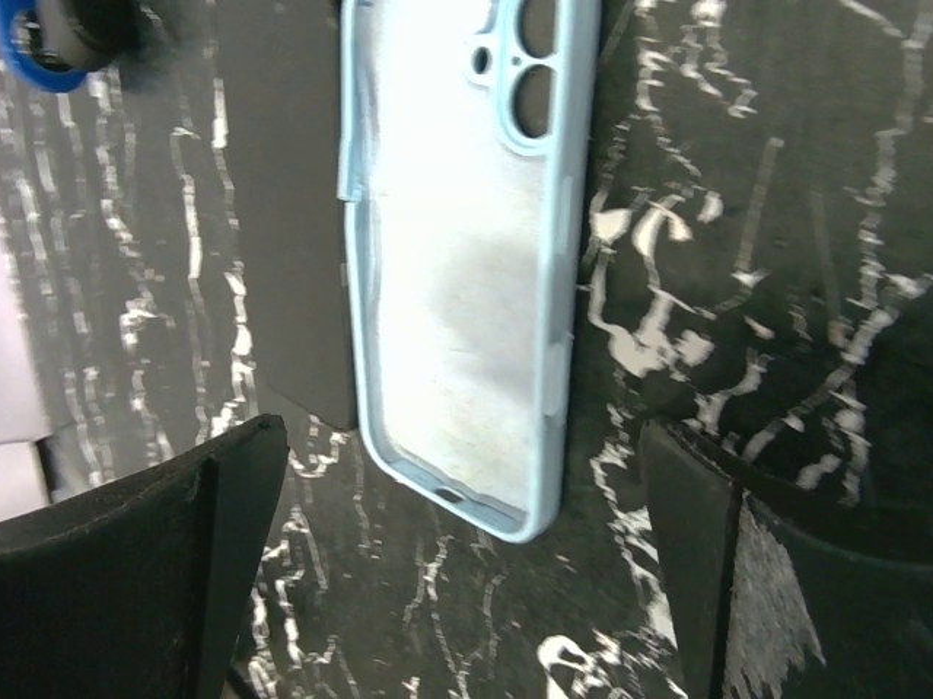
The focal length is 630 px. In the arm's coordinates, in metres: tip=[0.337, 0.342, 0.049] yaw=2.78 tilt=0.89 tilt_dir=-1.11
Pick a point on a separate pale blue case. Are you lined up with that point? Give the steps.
Separate pale blue case: at (459, 190)
Spot straight below the gripper: (533, 397)
Error right in the image ≈ -0.026 m
Error up in the image ≈ 0.053 m
Image right, in the arm's axes = (cos(yaw), sin(yaw)) = (cos(2.78), sin(2.78)) = (-0.935, 0.354)
Image up, in the arm's axes = (-sin(yaw), cos(yaw)) = (-0.354, -0.935)
Move = error right × image right + error up × image up = -0.026 × (-0.935, 0.354) + 0.053 × (-0.354, -0.935) = (0.006, -0.059) m
Target = tip + move = (0.337, 0.342) + (0.006, -0.059) = (0.343, 0.283) m
Length of the move = √(0.006² + (-0.059)²) = 0.059 m
Lined up (within 0.02 m)? 0.059 ≥ 0.02, so no
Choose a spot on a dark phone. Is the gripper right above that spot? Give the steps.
Dark phone: at (276, 35)
Spot straight below the gripper: (533, 397)
Error right in the image ≈ -0.110 m
Error up in the image ≈ 0.099 m
Image right, in the arm's axes = (cos(yaw), sin(yaw)) = (cos(2.78), sin(2.78)) = (-0.935, 0.354)
Image up, in the arm's axes = (-sin(yaw), cos(yaw)) = (-0.354, -0.935)
Move = error right × image right + error up × image up = -0.110 × (-0.935, 0.354) + 0.099 × (-0.354, -0.935) = (0.068, -0.132) m
Target = tip + move = (0.337, 0.342) + (0.068, -0.132) = (0.405, 0.210) m
Length of the move = √(0.068² + (-0.132)²) = 0.148 m
Lined up (within 0.02 m)? 0.148 ≥ 0.02, so no
